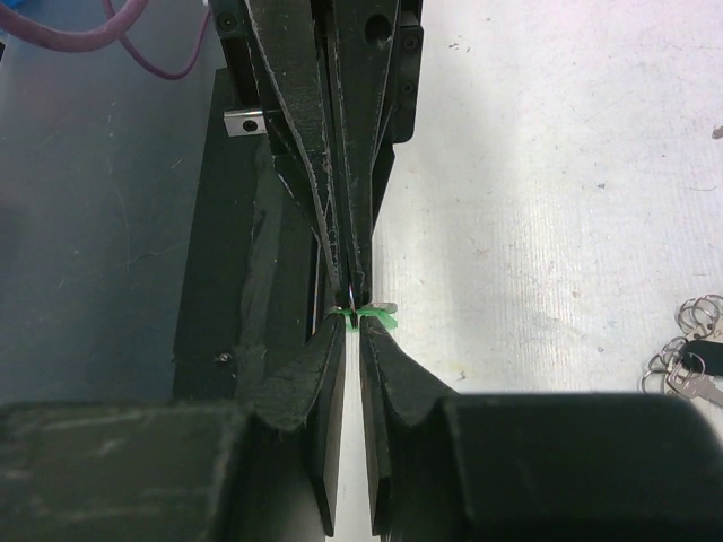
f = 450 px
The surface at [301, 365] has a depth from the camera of 9.9 centimeters.
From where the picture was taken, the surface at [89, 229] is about 49.3 centimeters away.
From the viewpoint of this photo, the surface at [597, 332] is 32.7 centimeters away.
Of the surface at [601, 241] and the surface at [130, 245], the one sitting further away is the surface at [130, 245].
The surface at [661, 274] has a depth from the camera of 32.7 centimeters.
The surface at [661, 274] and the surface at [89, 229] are 55.3 centimeters apart.
